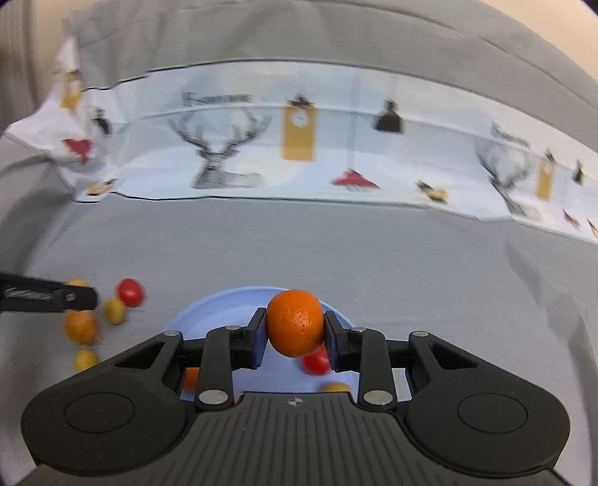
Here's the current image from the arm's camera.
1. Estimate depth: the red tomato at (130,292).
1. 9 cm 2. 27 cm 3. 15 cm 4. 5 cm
2
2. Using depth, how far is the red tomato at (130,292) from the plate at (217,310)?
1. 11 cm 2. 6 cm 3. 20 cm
1
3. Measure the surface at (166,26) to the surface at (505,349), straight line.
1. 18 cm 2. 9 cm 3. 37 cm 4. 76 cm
4
